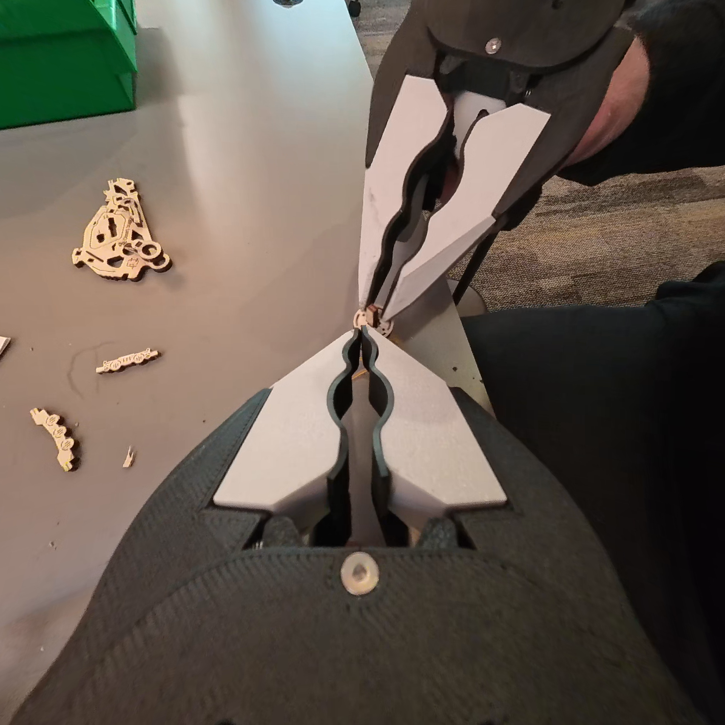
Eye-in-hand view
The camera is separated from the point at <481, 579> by 0.048 meters.
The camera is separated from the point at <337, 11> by 0.342 meters.
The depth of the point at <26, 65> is 0.219 meters.
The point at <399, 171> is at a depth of 0.136 meters.
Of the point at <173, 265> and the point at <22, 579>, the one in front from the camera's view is the point at <22, 579>.
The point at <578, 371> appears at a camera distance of 0.195 meters.
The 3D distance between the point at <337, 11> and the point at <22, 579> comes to 0.545 meters.
